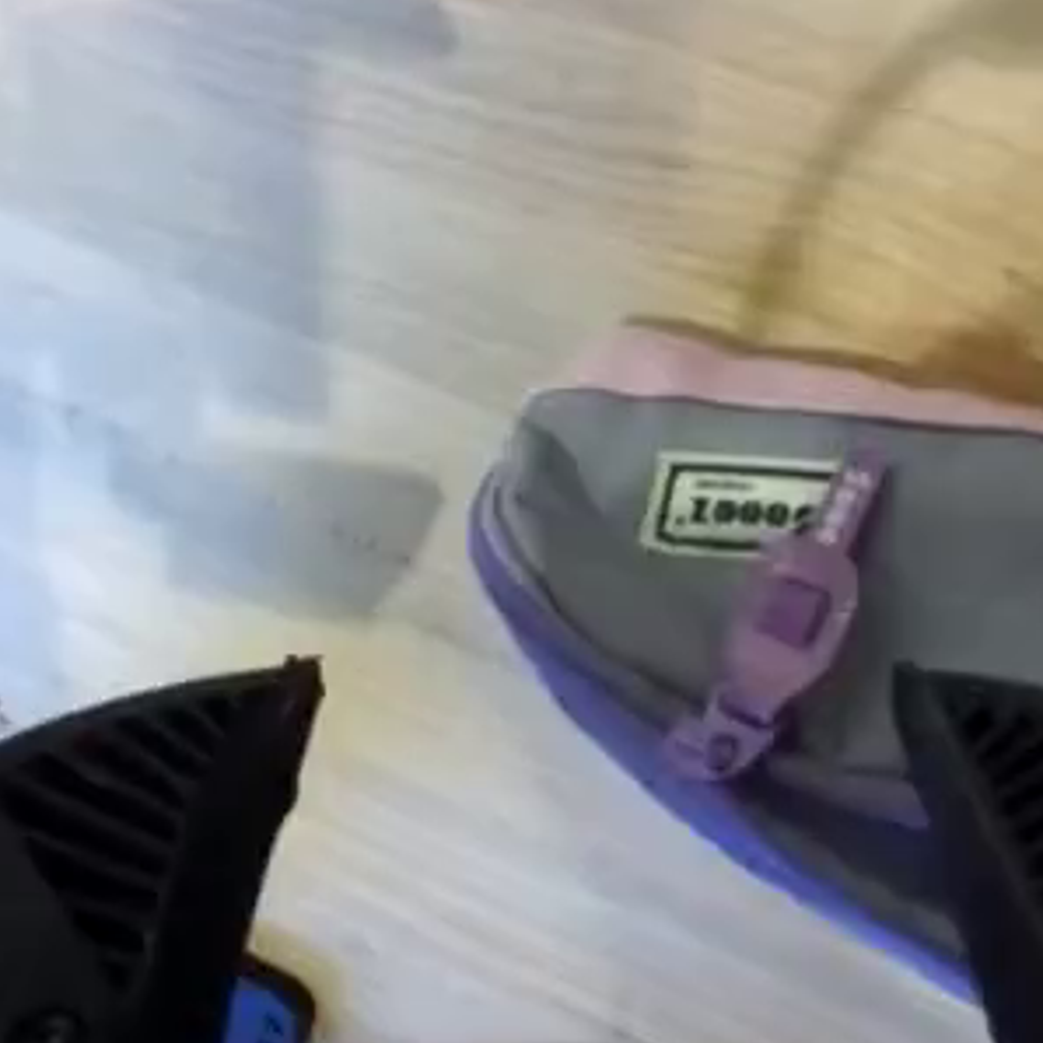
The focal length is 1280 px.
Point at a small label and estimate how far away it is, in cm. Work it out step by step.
Position in the image: (729, 498)
Endpoints: (650, 501), (818, 510)
Apparent size = sqrt((818 - 650)**2 + (510 - 501)**2) = 168 px
Physical size ~ 3.2 cm
Distance = focal length * physical size / apparent size = 1280 * 3.2 / 168 = 24.4 cm
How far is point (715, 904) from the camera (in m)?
0.333
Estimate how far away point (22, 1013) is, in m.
0.112
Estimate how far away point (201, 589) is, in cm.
36.1
